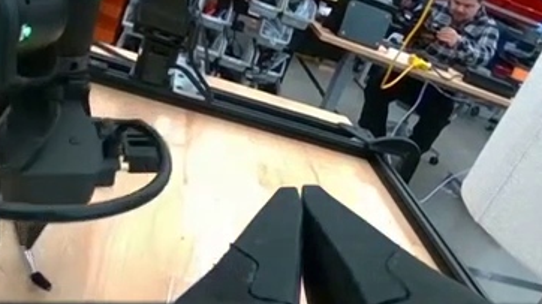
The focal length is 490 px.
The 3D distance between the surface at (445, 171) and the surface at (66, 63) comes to 325 cm.
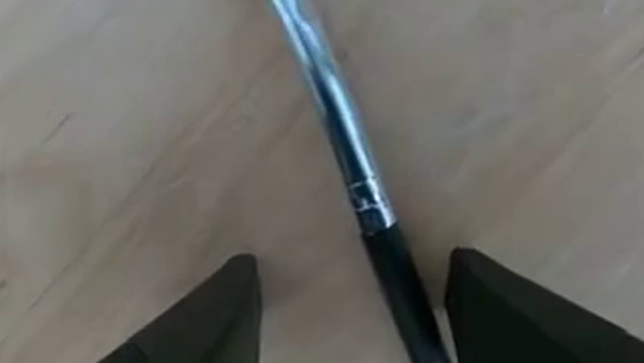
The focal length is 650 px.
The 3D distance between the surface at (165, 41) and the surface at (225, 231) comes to 3 cm.
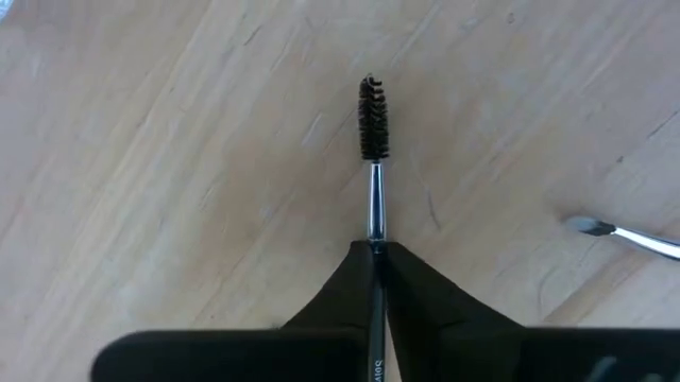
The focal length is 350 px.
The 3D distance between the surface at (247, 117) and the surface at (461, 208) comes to 5 cm.
